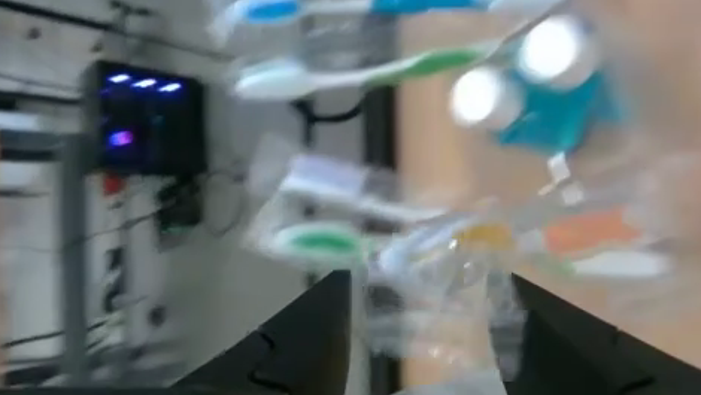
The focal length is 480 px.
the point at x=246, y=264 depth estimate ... 2.1 meters
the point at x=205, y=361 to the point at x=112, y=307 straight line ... 0.6 meters
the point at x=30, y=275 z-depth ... 2.6 meters
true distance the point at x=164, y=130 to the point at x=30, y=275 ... 1.2 meters
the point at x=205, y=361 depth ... 2.4 meters
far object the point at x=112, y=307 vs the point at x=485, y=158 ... the point at x=112, y=307
